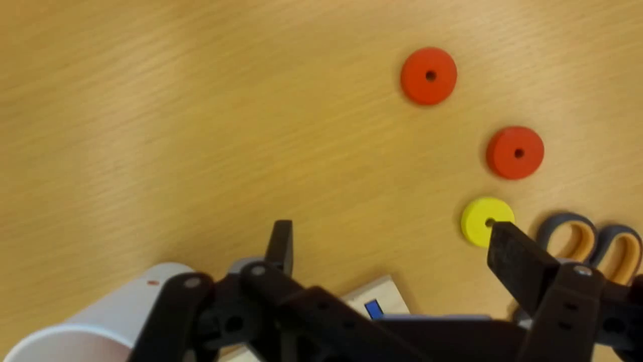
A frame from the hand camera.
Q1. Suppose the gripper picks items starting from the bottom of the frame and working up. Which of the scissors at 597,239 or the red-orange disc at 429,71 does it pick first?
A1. the scissors

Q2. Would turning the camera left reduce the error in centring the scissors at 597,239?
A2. no

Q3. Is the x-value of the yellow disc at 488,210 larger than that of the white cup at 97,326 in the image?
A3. yes

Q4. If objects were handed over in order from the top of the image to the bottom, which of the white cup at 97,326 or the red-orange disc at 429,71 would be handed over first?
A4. the red-orange disc

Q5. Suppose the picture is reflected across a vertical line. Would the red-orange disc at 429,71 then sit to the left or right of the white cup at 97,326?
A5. left

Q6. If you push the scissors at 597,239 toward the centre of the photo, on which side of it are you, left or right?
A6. right

